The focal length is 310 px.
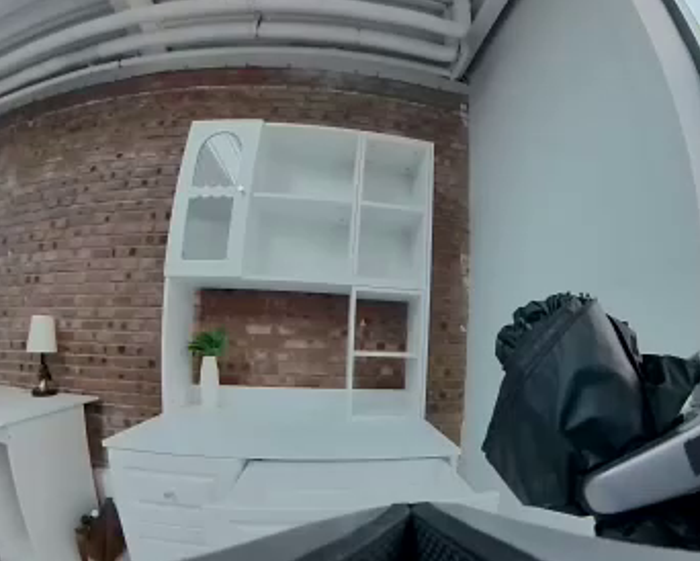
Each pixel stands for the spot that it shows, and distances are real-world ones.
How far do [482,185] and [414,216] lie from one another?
509mm

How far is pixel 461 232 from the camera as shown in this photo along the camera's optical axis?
5.252 feet

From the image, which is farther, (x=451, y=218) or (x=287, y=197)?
(x=451, y=218)

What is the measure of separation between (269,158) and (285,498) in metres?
1.35

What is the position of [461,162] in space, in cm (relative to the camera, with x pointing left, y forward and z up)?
(-60.4, 168.3, 68.7)

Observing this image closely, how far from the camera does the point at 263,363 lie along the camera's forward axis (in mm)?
1397

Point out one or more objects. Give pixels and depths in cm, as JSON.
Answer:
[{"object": "umbrella", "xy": [565, 406], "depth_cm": 13.9}, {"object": "drawer", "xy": [297, 476], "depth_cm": 65.6}]

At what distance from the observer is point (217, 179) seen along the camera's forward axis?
48.12 inches

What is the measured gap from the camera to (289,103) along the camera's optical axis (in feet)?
5.51

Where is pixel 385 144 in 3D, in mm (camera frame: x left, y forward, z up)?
(-141, 1340, 596)

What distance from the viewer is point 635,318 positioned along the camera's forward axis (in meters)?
0.60

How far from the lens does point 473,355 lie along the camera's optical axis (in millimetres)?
1400

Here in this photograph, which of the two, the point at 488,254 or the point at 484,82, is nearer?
the point at 488,254

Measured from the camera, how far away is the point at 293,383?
1389mm

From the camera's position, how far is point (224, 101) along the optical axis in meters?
1.66

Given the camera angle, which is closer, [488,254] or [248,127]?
[248,127]

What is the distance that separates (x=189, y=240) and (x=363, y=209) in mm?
682

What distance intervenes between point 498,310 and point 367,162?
3.015ft
